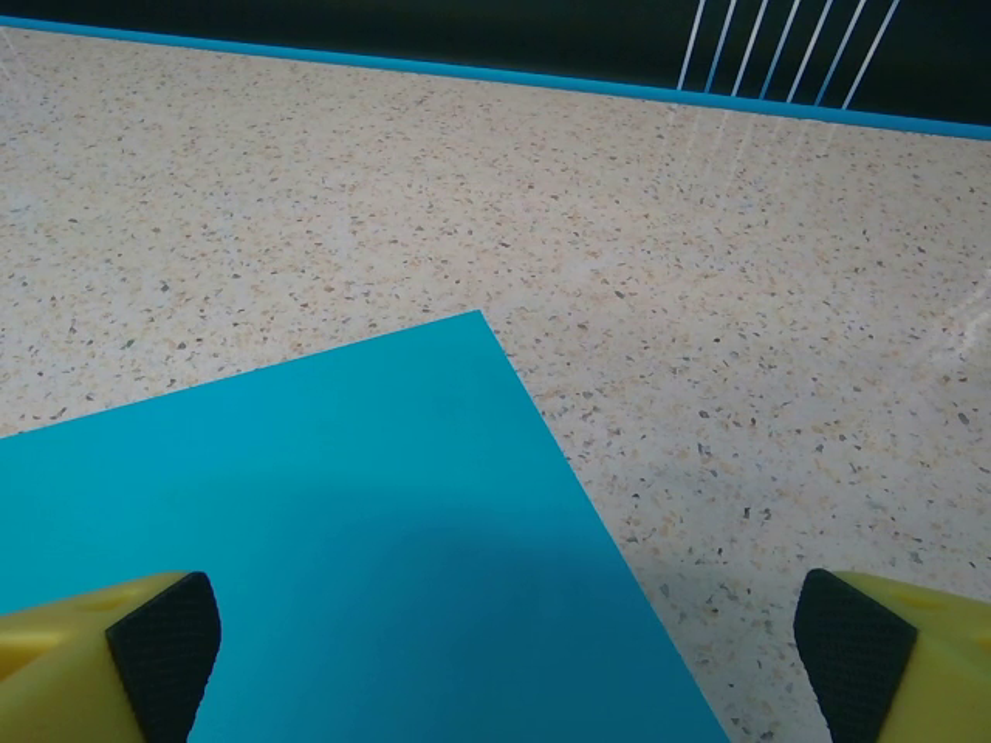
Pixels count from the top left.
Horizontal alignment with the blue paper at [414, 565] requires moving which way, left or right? Left.
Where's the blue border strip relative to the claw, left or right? Left.
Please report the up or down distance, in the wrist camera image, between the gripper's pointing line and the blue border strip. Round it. Up by 9 centimetres.
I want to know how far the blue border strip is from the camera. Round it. 40 centimetres.
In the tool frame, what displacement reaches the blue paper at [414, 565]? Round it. Left by 3 centimetres, down by 6 centimetres, forward by 7 centimetres.
